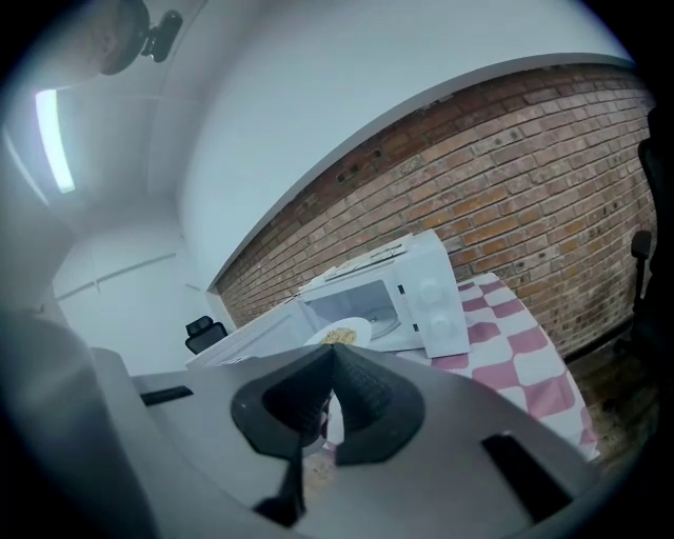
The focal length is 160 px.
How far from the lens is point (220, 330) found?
5.388 feet

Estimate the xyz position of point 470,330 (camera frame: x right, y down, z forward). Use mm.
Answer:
(337, 160, 320)

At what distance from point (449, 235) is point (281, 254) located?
93.6cm

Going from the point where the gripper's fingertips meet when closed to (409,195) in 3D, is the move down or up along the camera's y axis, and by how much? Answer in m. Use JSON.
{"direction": "up", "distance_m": 0.333}

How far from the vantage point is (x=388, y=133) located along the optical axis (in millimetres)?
510

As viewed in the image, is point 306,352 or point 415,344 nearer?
point 306,352

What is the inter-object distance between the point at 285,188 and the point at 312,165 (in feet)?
0.568

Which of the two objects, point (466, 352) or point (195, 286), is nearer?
point (466, 352)

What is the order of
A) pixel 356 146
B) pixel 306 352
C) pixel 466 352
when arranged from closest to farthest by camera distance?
1. pixel 306 352
2. pixel 466 352
3. pixel 356 146

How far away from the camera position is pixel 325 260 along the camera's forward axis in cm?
85.8

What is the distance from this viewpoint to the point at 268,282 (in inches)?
47.75

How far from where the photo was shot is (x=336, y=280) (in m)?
0.401

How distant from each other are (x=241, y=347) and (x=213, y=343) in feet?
5.862

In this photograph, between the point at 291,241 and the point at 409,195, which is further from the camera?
the point at 291,241

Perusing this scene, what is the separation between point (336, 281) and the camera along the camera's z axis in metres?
0.402

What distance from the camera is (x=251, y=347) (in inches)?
14.20

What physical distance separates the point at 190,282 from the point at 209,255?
95.1 centimetres

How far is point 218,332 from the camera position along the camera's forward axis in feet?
5.264

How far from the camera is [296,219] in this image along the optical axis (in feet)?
2.858

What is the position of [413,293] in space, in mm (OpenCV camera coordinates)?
(143, 49, 282)

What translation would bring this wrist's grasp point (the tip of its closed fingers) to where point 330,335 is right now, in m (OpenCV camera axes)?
(-0.008, 0.086, 0.202)

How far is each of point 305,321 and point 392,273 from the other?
12.47 inches

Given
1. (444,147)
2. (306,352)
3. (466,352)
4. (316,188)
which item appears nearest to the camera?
(306,352)

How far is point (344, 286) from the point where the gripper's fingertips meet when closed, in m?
0.289

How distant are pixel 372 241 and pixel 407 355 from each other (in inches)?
19.02

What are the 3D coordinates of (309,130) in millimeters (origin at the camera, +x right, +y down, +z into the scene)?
(-114, -556, 524)

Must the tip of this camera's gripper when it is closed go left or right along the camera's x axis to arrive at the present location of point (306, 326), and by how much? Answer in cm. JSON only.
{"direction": "left", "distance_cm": 9.0}
